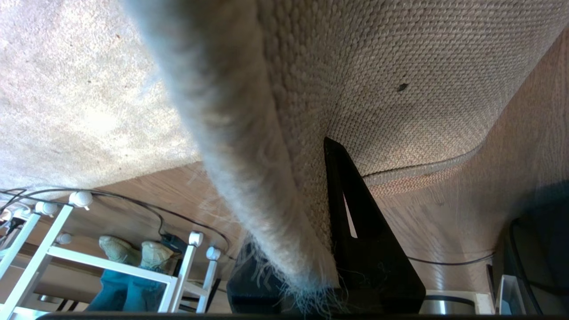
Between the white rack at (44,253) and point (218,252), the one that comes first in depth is the white rack at (44,253).
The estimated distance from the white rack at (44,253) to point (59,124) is 36.7cm.
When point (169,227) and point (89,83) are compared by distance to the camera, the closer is point (89,83).
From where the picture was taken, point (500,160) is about 36.5cm away.
